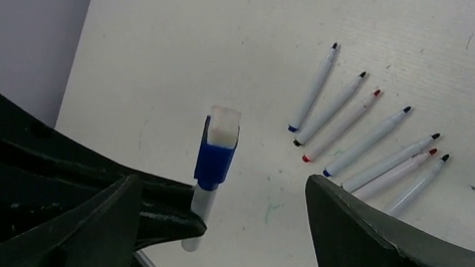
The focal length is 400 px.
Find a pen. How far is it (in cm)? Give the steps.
Position in the image: (320, 77)
Opposite edges: (292, 132), (336, 46)
Span in pixels = sqrt((336 - 292)**2 + (132 - 46)**2) = 97 px
Real span ~ 8.5 cm
Depth = focal length * real span / span in pixels = 400 * 8.5 / 97 = 35.1 cm
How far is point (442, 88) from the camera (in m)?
0.28
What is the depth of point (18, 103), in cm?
70.5
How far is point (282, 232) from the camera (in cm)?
36.4
